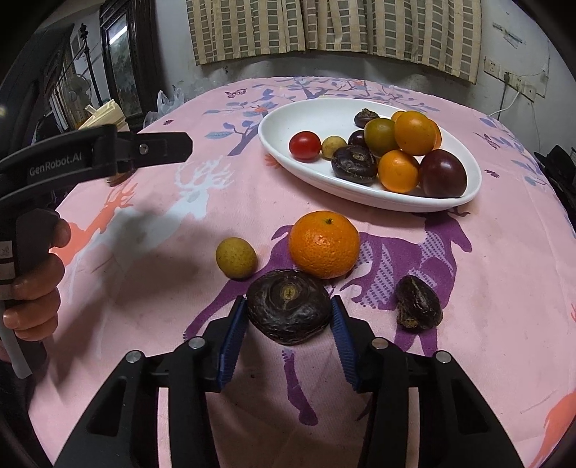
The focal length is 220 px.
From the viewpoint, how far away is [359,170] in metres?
0.171

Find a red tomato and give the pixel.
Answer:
(304, 144)

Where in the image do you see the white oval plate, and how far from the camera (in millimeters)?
(288, 121), 259 millimeters

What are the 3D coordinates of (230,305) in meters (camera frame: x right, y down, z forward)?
(-0.037, 0.038, 0.134)

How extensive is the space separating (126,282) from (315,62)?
116.5 cm

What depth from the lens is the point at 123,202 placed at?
216 millimetres

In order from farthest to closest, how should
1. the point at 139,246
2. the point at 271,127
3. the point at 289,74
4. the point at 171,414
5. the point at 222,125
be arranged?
the point at 289,74 → the point at 222,125 → the point at 271,127 → the point at 139,246 → the point at 171,414

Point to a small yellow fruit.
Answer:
(235, 257)

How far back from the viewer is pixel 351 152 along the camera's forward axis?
7.10 inches

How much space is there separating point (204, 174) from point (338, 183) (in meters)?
0.158

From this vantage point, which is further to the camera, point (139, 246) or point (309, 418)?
point (139, 246)

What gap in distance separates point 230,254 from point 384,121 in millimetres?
171

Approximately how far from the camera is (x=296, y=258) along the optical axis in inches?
5.09

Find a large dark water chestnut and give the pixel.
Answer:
(290, 306)

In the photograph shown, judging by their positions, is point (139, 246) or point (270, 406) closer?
point (270, 406)

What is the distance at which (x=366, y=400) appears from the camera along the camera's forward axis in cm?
9.1

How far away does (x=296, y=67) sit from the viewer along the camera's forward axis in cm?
85.5

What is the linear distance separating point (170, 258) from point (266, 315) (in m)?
0.102

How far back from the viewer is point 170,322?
0.125m

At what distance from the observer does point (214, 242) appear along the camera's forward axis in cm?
16.7

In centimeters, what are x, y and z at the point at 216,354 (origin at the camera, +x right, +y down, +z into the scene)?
(-2.7, 4.1, 7.3)

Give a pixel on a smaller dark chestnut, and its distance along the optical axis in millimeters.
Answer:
(418, 303), 96 millimeters
